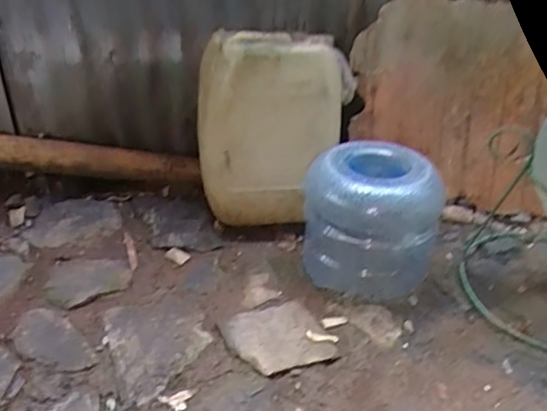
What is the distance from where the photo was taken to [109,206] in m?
1.185

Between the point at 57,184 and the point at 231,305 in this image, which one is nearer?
the point at 231,305

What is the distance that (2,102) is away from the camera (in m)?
1.018

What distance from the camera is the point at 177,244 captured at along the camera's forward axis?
1122 mm

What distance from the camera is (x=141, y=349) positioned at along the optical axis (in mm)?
896

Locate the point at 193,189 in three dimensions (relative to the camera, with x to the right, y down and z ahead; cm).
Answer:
(-18.6, -3.6, 124.8)

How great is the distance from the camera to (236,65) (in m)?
1.019

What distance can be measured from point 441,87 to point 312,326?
62.4cm

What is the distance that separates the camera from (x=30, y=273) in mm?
1020

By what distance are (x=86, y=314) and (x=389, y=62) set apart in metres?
0.815

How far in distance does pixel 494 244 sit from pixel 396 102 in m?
0.386

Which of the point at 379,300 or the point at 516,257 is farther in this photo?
the point at 516,257

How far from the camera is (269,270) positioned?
1.108 m

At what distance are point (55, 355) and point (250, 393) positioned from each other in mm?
323

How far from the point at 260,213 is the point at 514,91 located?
64.5cm

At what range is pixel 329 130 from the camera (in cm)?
113.6

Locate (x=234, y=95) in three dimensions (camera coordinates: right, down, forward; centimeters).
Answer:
(-7.6, -21.3, 104.3)

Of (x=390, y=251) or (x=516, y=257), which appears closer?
(x=390, y=251)

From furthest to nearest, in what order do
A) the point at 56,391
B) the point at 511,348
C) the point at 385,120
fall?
the point at 385,120, the point at 511,348, the point at 56,391

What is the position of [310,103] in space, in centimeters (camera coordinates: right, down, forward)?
(7.4, -20.4, 107.8)

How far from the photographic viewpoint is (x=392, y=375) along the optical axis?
913 millimetres

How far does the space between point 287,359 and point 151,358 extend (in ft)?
0.742

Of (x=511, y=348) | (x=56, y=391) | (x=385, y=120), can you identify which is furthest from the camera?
(x=385, y=120)
